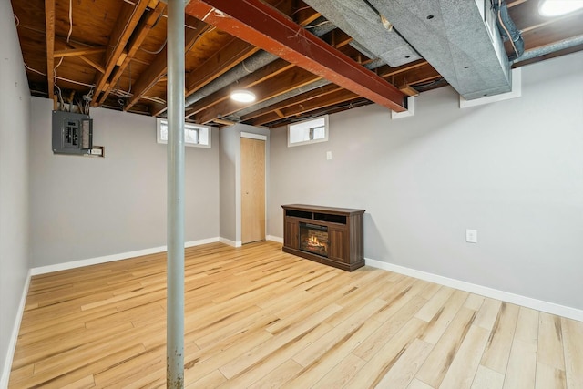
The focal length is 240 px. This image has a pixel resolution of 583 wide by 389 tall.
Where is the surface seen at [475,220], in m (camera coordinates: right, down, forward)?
(2.04, 0.29, 2.71)

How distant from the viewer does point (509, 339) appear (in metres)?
1.92

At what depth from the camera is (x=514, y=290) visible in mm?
2492

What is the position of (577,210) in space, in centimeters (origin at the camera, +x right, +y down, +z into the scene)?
(257, 15, 220)

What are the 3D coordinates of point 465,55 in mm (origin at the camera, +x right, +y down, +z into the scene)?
(1296, -1041, 1827)

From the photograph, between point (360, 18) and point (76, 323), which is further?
point (76, 323)

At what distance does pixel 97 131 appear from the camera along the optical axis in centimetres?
375

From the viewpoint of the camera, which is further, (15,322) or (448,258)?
(448,258)

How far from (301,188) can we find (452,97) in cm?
266

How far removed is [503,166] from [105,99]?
5.07m

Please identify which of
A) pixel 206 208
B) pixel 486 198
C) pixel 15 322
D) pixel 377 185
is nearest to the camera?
pixel 15 322

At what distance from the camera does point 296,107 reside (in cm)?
405

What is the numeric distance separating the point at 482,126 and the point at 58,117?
5386 mm

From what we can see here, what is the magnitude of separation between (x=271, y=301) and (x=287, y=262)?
1.24 m

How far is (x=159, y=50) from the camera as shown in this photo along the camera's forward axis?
2.49 metres

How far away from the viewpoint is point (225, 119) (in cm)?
433

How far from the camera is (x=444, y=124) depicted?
291 cm

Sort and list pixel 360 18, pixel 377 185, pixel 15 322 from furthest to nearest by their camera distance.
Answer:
pixel 377 185, pixel 15 322, pixel 360 18

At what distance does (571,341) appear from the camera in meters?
1.89

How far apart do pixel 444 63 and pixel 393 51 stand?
0.44m

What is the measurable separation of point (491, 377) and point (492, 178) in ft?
6.26

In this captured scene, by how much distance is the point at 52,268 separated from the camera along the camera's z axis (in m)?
3.40

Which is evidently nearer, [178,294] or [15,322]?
[178,294]
